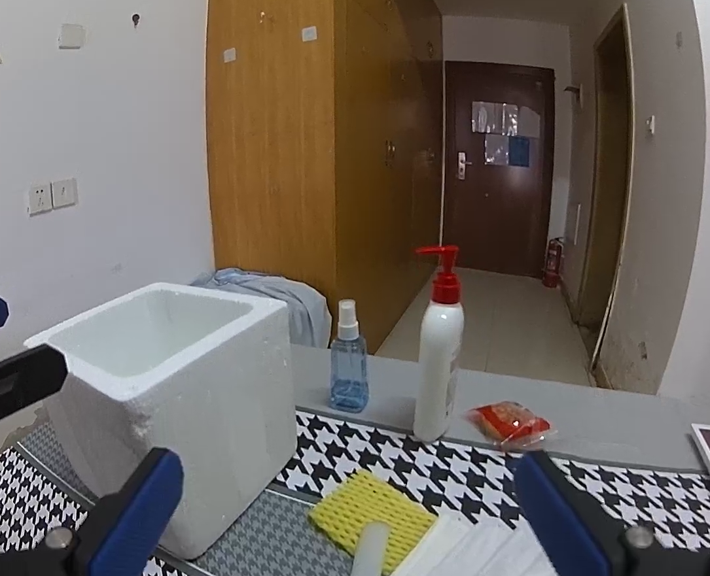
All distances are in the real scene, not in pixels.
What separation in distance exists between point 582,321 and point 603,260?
1.546 ft

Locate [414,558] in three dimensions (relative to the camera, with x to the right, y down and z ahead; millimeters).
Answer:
(44, 191, 236)

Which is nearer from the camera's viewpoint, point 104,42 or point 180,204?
point 104,42

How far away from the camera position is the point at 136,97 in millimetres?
1159

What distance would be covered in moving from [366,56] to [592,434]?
5.543 ft

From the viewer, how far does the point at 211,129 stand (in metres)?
1.540

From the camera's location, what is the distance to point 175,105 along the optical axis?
1344 mm

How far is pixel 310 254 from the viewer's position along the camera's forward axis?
1555mm

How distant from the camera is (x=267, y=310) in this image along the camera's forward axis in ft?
1.034

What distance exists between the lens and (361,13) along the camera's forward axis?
1441 millimetres

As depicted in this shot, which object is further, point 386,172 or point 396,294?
point 396,294

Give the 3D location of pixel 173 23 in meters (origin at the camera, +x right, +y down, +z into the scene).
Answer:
(-0.698, -1.075, 1.216)

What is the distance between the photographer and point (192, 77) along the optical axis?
1395mm

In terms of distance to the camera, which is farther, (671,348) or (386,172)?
(386,172)

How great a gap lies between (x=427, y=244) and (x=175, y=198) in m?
2.264

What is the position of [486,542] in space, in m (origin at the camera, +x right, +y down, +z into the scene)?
(0.094, 0.174, 0.228)

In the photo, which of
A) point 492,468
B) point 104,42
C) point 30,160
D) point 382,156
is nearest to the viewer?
point 492,468

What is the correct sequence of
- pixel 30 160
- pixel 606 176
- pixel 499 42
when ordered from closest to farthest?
pixel 30 160
pixel 606 176
pixel 499 42

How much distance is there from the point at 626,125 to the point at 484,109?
1.551 metres

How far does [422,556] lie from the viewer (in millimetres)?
237

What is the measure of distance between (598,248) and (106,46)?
2868 millimetres

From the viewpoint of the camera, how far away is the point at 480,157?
3.497 m

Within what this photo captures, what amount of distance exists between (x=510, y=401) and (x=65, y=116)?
135.6cm
